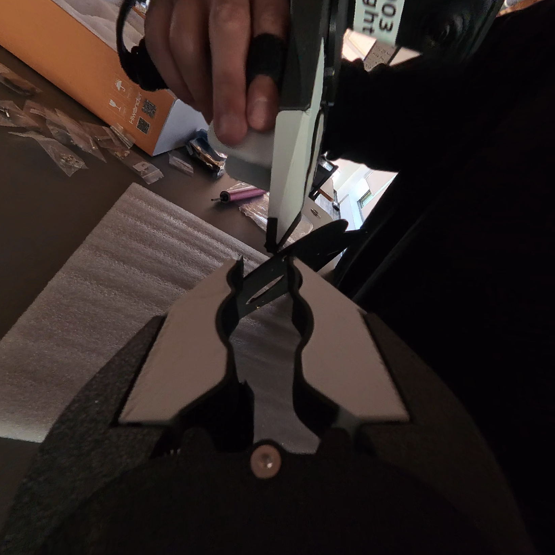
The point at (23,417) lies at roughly 5.6 in from the camera.
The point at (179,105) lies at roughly 14.7 in from the camera.
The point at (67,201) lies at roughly 10.1 in from the camera.
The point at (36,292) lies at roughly 7.4 in from the camera.
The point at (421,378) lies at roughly 2.9 in from the camera.
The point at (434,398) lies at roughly 2.7 in from the camera.
